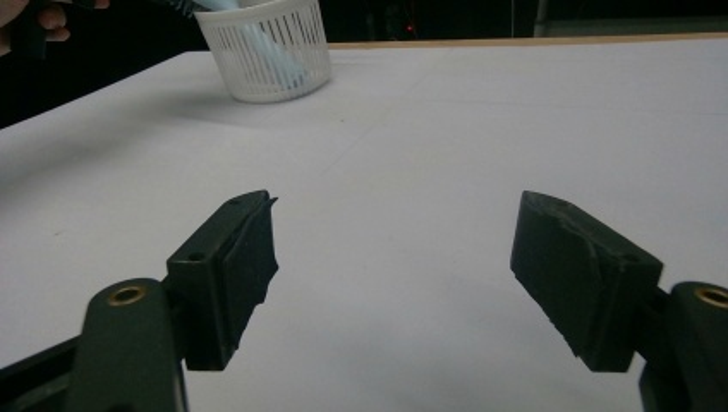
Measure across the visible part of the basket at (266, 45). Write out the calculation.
Physical span ≈ 11.9 cm
Edge pixels: (212, 51), (328, 51)
Span in pixels = 328 - 212 = 116 px
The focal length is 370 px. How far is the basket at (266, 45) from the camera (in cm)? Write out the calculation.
Distance from the camera = focal length × physical span / span in pixels = 370 × 11.9 / 116 = 38.0 cm
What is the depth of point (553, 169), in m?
0.23
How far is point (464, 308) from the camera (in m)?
0.16
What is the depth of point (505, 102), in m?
0.31
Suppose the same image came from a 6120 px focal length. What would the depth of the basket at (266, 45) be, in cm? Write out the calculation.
Distance from the camera = focal length × physical span / span in pixels = 6120 × 11.9 / 116 = 627.8 cm
